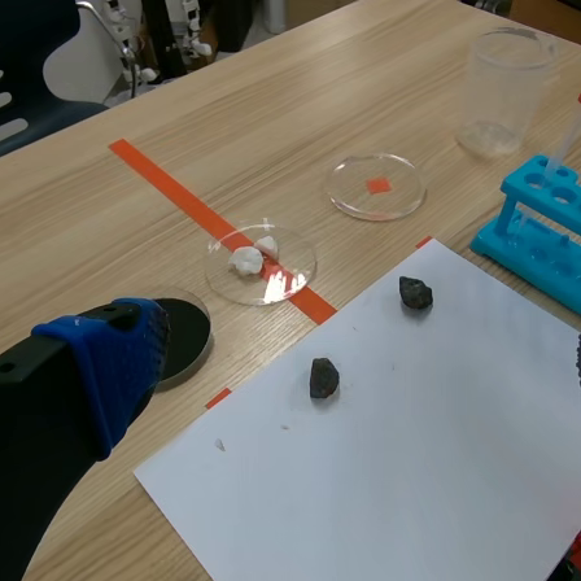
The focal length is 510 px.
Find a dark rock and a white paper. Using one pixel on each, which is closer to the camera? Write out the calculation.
Dark rock: pixel (324, 381), depth ≈ 33.9 cm
White paper: pixel (422, 496), depth ≈ 30.5 cm
Compare the depths: 30.5 < 33.9
Closer to the camera: white paper
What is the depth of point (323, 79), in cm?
59.2
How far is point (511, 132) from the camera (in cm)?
48.5
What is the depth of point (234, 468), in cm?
31.6
